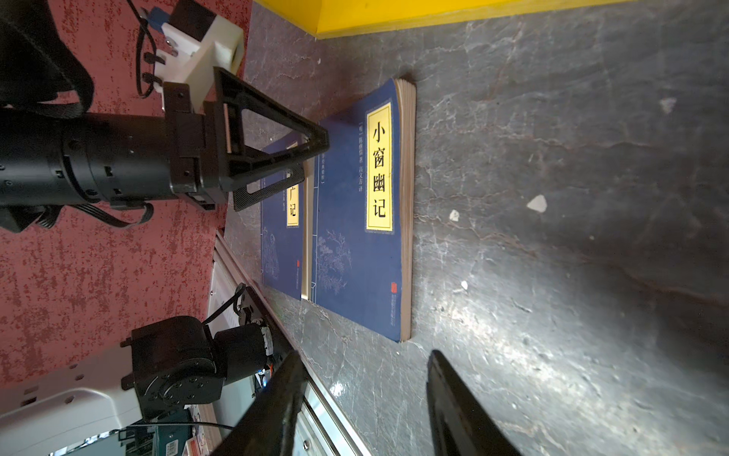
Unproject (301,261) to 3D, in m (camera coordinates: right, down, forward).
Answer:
(-0.066, 0.043, 0.293)

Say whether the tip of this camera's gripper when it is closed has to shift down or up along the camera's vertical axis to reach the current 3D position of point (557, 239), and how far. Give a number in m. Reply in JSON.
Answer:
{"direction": "up", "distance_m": 0.042}

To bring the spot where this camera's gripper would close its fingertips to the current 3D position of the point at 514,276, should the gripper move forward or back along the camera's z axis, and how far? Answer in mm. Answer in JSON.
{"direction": "forward", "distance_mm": 56}

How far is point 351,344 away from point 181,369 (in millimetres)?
174

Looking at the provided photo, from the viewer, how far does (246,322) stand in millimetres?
405

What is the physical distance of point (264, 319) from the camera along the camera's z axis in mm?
374

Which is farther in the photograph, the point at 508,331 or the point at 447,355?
the point at 447,355

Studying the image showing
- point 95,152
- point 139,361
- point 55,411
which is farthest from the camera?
point 139,361

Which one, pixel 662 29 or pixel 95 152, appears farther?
pixel 95 152

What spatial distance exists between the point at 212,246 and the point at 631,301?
2.183 feet

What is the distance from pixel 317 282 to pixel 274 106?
6.74 inches

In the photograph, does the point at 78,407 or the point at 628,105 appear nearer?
the point at 628,105

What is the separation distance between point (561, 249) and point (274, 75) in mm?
397

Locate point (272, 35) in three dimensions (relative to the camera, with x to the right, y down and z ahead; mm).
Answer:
(-132, -262, 386)

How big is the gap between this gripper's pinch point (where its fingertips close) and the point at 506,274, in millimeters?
108

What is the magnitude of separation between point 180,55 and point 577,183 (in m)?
0.28

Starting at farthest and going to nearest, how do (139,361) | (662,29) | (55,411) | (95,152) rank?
(139,361) → (55,411) → (95,152) → (662,29)

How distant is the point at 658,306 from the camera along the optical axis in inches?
4.36

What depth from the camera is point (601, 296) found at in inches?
4.86

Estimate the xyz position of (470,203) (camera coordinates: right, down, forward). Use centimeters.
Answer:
(7.3, -1.1, 16.9)

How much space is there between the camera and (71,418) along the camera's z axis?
216mm

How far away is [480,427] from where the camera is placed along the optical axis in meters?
0.06

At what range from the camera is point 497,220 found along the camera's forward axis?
0.16m

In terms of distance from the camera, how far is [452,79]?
17.9cm

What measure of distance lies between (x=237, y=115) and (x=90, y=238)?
50.3 cm

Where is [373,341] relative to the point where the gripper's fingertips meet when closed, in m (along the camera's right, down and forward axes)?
(0.013, 0.050, 0.137)

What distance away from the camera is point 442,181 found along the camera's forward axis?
0.18m
